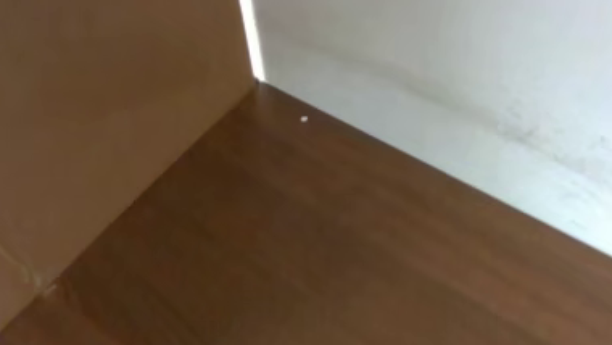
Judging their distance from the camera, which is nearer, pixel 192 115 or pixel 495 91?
pixel 495 91

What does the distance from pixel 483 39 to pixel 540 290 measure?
1.024 feet

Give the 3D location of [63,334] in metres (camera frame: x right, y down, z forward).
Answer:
(-0.281, 0.189, 0.620)

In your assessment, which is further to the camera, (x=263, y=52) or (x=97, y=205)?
(x=263, y=52)

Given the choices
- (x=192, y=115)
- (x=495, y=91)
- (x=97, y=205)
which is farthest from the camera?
(x=192, y=115)

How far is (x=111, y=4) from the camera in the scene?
1.925 feet

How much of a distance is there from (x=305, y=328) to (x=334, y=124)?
1.034 feet

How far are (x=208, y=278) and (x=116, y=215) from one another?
163 mm

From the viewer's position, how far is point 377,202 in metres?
0.707

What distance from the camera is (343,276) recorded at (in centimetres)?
64.4

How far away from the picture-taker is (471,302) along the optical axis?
61.6 centimetres

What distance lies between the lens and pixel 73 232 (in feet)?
2.193

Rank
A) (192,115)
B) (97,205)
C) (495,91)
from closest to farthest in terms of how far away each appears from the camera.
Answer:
(495,91) → (97,205) → (192,115)

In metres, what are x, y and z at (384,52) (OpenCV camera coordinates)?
(0.097, -0.148, 0.647)

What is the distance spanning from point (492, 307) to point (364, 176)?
243 mm

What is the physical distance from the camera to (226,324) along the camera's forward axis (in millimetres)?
616

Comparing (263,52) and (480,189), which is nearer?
(480,189)

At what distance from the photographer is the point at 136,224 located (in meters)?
0.703

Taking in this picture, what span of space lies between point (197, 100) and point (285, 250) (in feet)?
0.831

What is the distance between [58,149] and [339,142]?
36.4 cm

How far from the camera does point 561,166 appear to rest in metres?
0.594

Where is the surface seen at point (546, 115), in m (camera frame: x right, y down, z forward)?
(0.266, -0.063, 0.560)

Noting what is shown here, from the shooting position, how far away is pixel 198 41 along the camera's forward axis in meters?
0.711
